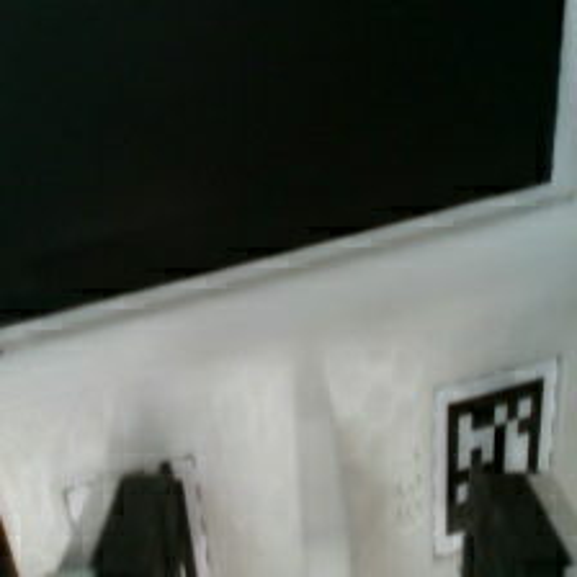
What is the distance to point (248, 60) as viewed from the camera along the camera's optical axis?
0.251 feet

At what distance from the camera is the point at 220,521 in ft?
0.283

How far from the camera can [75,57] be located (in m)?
0.074

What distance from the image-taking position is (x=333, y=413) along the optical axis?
2.91 inches

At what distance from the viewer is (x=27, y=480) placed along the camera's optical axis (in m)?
0.074

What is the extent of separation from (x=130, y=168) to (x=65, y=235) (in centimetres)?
1.6

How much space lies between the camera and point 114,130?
0.255 feet

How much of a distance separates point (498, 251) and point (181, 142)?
62mm

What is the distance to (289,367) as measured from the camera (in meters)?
0.072

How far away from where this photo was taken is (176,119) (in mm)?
78

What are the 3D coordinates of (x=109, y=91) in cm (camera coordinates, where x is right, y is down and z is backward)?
(-3.4, -2.0, -7.6)

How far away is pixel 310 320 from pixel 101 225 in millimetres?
44

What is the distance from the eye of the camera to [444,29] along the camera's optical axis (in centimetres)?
7.8

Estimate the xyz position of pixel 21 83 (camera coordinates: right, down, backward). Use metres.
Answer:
(-0.050, -0.021, -0.074)

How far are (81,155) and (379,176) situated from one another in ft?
0.192

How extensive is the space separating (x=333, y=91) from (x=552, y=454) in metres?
0.064

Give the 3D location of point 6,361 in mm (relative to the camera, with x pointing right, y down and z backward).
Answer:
(-50, 8, -72)
